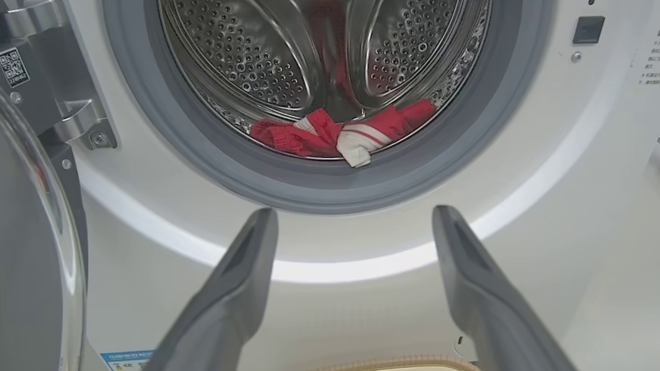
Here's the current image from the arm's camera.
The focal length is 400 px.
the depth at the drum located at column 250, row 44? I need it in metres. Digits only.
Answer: 0.588
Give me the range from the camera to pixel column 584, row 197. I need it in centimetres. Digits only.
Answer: 34.3
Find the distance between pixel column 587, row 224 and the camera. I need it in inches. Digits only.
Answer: 14.4
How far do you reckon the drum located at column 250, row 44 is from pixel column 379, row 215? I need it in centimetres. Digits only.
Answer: 37.1
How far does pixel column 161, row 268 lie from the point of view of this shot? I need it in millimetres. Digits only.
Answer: 350
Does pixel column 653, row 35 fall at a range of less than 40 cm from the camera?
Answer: yes
